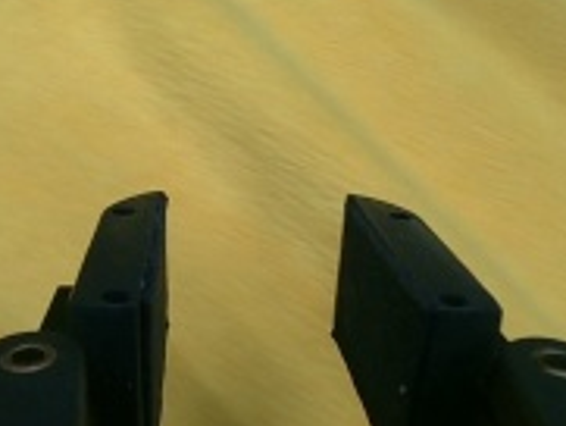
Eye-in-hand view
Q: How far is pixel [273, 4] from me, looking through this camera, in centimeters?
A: around 21 centimeters
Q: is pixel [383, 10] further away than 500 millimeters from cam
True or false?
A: false
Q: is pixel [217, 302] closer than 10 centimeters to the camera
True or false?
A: false
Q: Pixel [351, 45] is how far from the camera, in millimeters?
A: around 205 millimeters
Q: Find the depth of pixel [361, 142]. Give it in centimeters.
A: around 18 centimeters
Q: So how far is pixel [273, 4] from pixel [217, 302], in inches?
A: around 4 inches
